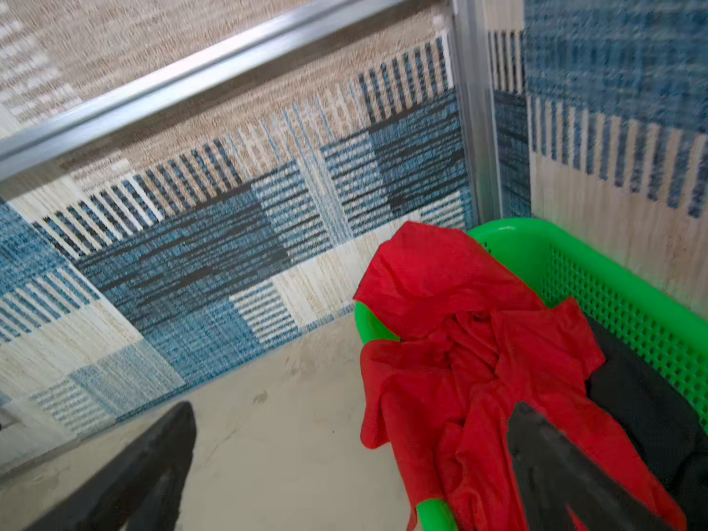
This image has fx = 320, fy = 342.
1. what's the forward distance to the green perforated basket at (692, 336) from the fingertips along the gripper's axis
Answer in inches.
5.2 in
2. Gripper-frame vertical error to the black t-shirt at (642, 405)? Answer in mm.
down 154 mm
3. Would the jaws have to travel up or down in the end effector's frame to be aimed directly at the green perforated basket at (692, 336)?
down
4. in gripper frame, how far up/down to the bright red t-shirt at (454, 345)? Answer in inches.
down 6.9 in
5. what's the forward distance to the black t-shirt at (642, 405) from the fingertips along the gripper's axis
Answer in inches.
4.8 in
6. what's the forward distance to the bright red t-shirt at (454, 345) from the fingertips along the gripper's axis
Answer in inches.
8.4 in
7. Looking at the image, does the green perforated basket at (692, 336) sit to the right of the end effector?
yep
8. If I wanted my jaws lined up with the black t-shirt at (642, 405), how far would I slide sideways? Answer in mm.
right 253 mm
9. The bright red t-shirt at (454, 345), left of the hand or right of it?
right
